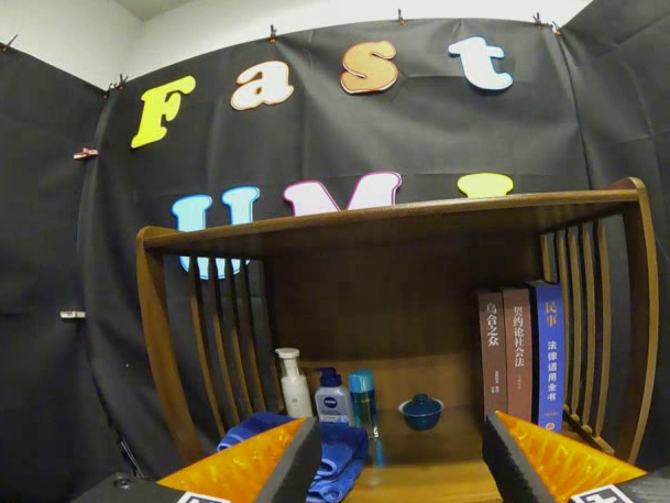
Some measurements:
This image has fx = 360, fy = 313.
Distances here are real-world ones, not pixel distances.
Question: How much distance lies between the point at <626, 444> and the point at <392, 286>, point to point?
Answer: roughly 49.4 cm

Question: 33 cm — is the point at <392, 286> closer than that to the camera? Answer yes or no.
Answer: no

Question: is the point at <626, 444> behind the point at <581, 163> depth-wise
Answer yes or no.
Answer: no

